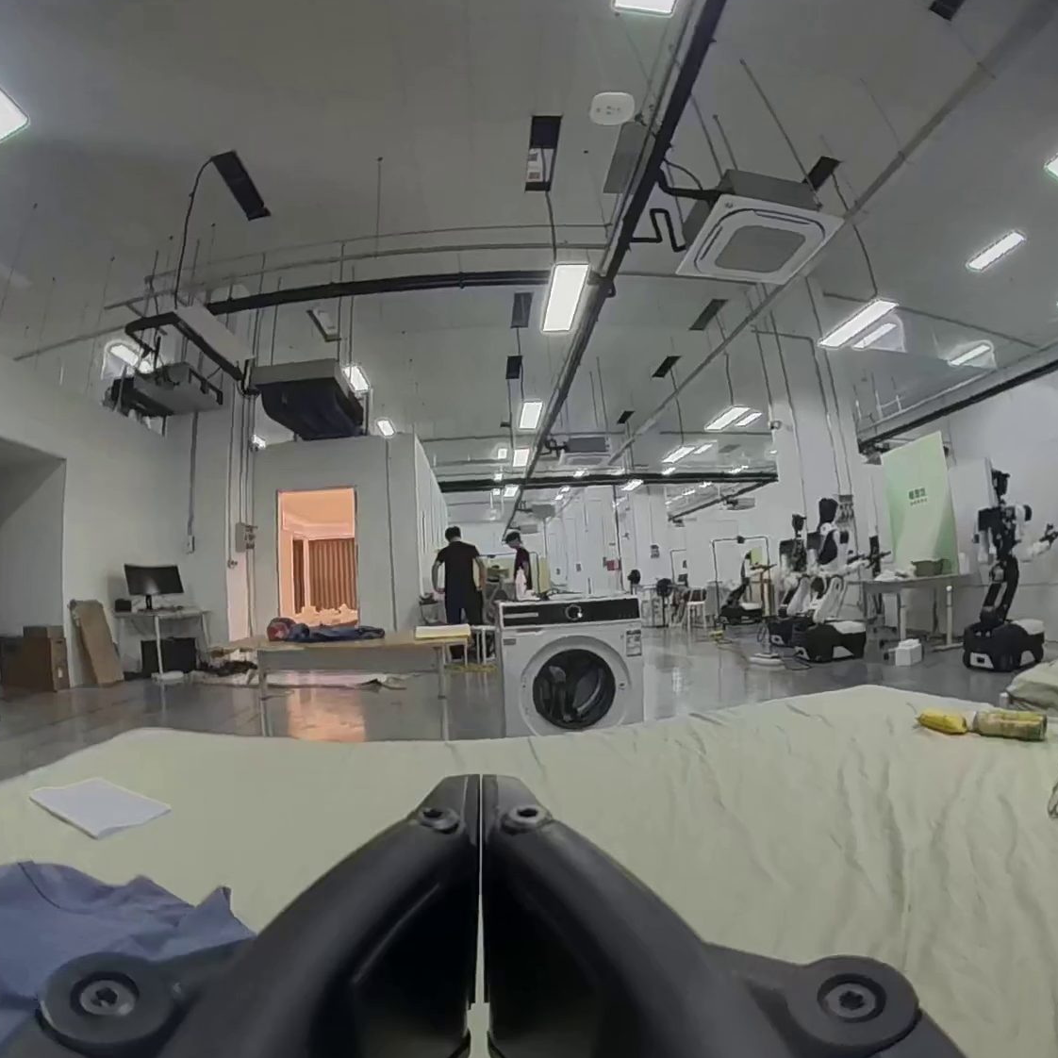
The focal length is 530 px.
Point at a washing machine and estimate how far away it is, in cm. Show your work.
Position in the image: (572, 655)
Endpoints: (499, 669), (643, 661)
Size in the image = √((643 − 499)² + (669 − 661)²) = 144 px
Real size ≈ 60.9 cm
Distance = focal length × real size ÷ size in the image = 530 × 60.9 ÷ 144 = 224.1 cm
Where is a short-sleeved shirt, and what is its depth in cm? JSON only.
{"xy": [459, 555], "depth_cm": 629.5}
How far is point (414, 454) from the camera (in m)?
7.324
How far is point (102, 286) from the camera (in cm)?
575.1
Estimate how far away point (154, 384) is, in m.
5.317
